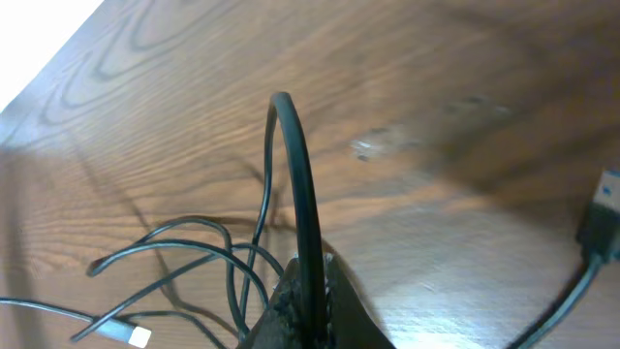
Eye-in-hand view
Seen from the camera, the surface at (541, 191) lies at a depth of 13.8 centimeters.
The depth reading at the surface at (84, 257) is 38.6 centimeters.
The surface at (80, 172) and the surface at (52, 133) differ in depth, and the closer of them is the surface at (80, 172).
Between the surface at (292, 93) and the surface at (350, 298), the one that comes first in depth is the surface at (350, 298).
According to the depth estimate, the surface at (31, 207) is 51.4 centimeters from the camera.
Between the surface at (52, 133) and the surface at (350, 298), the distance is 59.4 centimeters.
